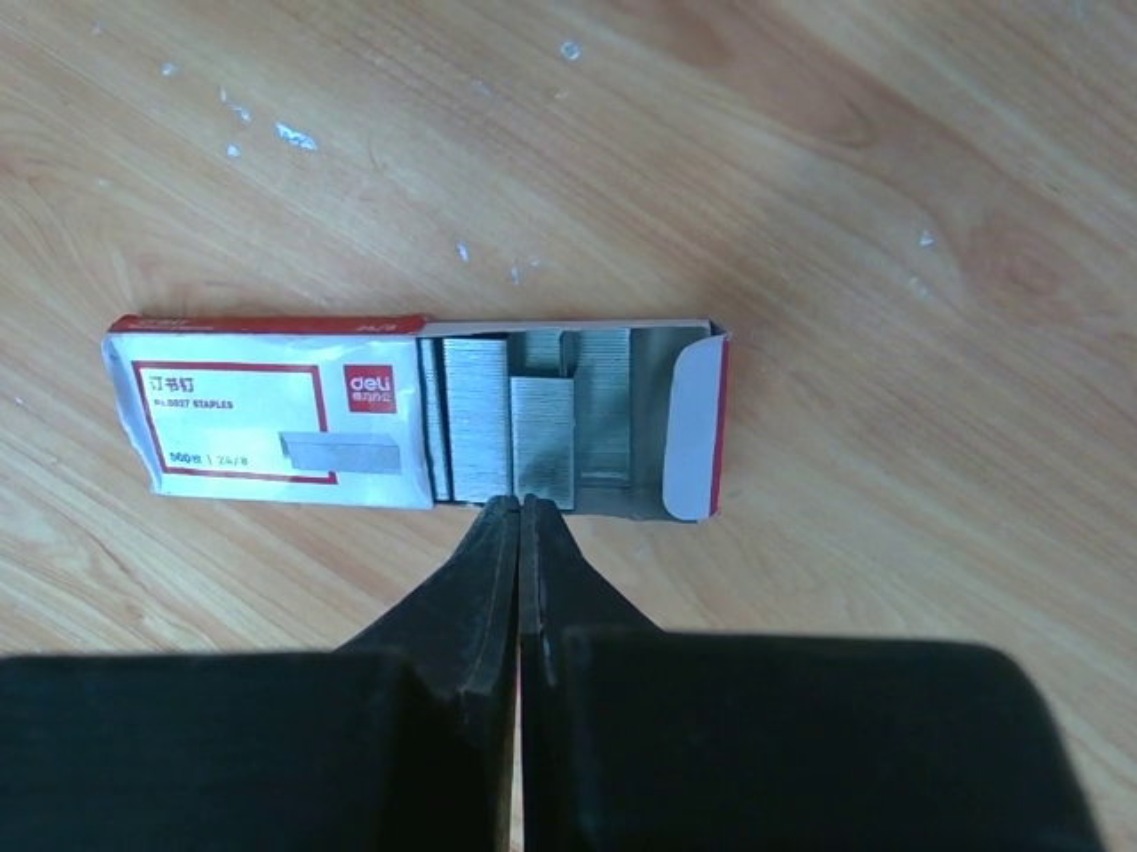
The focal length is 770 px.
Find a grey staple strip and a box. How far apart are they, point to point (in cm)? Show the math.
Grey staple strip: at (539, 394), depth ≈ 14.6 cm
Box: at (292, 409), depth ≈ 15.4 cm
Offset in the image plane ≈ 5.0 cm
Depth offset = 15.4 - 14.6 = 0.8 cm
Distance = √(offset in the image plane² + depth offset²) = √(5.0² + 0.8²) = 5.1 cm
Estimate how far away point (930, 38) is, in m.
0.119
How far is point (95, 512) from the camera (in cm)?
19.3
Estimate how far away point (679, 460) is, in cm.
14.4
